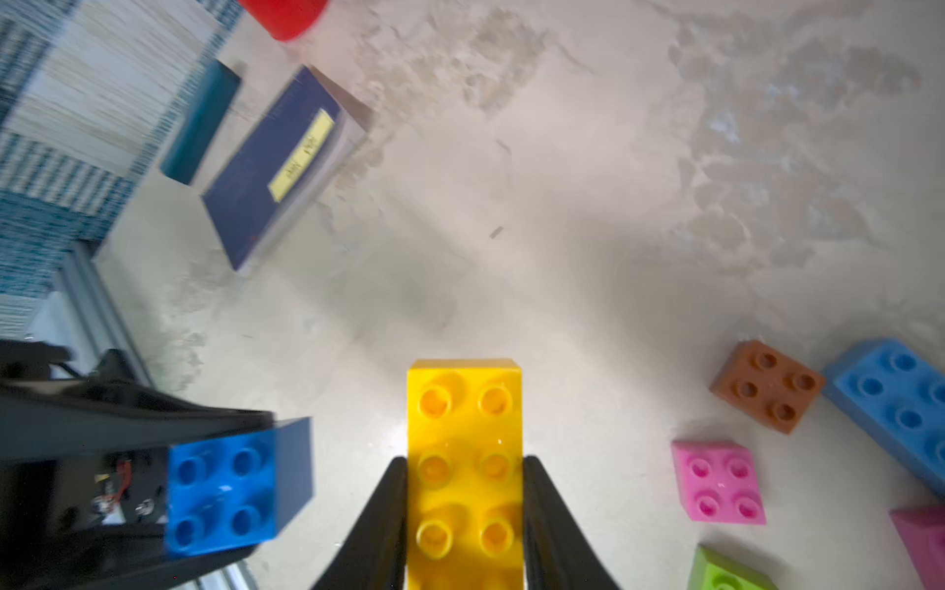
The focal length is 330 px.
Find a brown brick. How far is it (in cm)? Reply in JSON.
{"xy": [767, 385], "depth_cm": 16.6}
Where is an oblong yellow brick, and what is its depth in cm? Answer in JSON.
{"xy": [463, 408], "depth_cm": 8.7}
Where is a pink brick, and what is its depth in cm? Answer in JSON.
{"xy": [718, 483], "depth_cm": 16.5}
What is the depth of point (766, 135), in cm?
20.5
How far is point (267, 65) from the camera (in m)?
0.400
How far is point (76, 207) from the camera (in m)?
0.474
